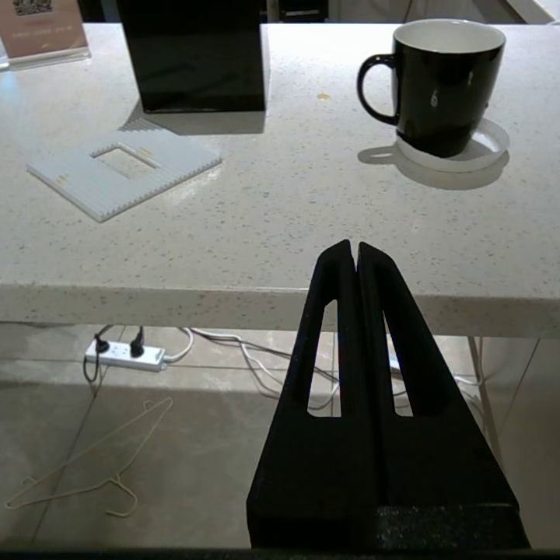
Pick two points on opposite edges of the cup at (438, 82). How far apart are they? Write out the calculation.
Actual span ~ 10.8 cm
Endpoints: (369, 57), (488, 100)
Apparent span = sqrt((488 - 369)**2 + (100 - 57)**2) = 127 px
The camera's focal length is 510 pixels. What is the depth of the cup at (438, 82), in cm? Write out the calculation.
Distance from the camera = focal length * actual span / apparent span = 510 * 10.8 / 127 = 43.4 cm
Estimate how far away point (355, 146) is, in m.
0.487
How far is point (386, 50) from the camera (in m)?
0.687
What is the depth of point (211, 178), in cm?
44.6
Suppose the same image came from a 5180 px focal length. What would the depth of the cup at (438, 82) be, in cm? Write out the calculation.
Distance from the camera = focal length * actual span / apparent span = 5180 * 10.8 / 127 = 440.5 cm
